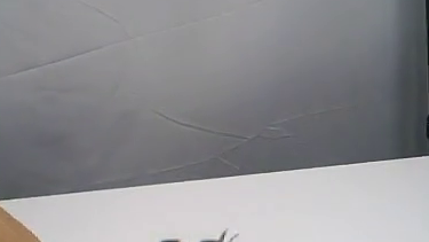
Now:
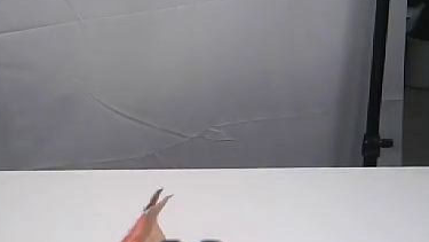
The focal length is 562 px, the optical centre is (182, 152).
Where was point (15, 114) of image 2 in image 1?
[80, 134]
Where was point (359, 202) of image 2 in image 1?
[425, 194]
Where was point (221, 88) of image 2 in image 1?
[274, 87]
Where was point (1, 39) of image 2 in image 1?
[60, 66]
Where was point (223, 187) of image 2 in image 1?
[286, 190]
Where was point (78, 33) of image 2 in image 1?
[130, 51]
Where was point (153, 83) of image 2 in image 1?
[207, 89]
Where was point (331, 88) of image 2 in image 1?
[387, 74]
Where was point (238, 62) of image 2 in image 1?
[289, 59]
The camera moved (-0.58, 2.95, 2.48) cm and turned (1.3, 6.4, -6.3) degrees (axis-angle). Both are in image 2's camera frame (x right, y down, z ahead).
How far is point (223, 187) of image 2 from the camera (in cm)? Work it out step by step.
Match in image 1: (286, 190)
Lens distortion: small
Without the rotation = (286, 190) rotated by (-1.3, -6.4, 6.3) degrees = (217, 210)
Disparity in y = 210 - 187 = 23 px
Pixels from centre = 210 - 152 = 58 px
Depth = (focal length * move down - pixels from centre * move ahead) / disparity = (562 * 2.95 - 58 * 2.48) / 23 = (1657.9 - 143.84) / 23 = 1514.06 / 23 = 65.8 cm
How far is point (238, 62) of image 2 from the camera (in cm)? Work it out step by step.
Match in image 1: (289, 59)
Lens distortion: small
Without the rotation = (289, 59) rotated by (-1.3, -6.4, 6.3) degrees = (234, 82)
Disparity in y = 82 - 62 = 20 px
Pixels from centre = 82 - 152 = -70 px
Depth = (focal length * move down - pixels from centre * move ahead) / disparity = (562 * 2.95 - (-70) * 2.48) / 20 = (1657.9 - (-173.6)) / 20 = 1831.5 / 20 = 91.6 cm
